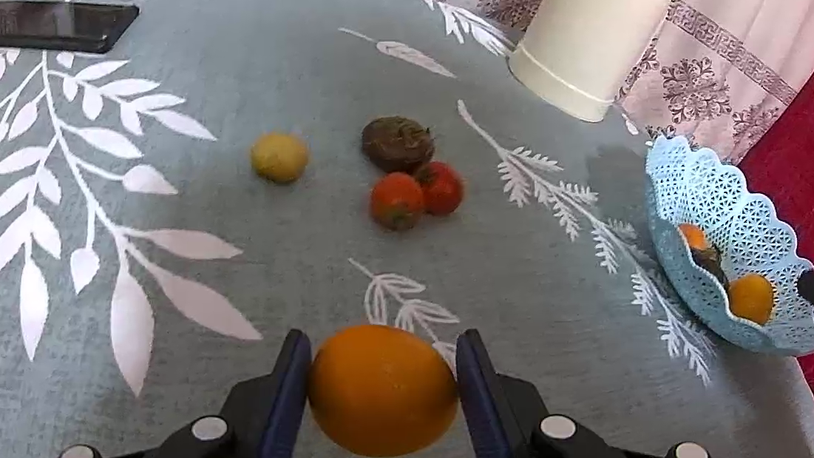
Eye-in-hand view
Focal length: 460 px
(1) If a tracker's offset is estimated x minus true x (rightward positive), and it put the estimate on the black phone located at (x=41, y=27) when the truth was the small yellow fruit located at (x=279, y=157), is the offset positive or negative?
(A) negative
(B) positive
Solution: (A)
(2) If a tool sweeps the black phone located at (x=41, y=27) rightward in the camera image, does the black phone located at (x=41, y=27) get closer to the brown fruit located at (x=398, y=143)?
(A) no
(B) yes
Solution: (B)
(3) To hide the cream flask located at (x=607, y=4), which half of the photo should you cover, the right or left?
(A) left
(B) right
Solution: (B)
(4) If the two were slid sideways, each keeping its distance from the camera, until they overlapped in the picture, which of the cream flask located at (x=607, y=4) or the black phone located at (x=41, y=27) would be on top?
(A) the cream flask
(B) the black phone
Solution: (B)
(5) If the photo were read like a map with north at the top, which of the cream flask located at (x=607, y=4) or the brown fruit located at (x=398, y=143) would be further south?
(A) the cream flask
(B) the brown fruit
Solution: (B)
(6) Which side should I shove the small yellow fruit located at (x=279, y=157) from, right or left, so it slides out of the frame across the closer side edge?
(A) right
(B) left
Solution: (A)
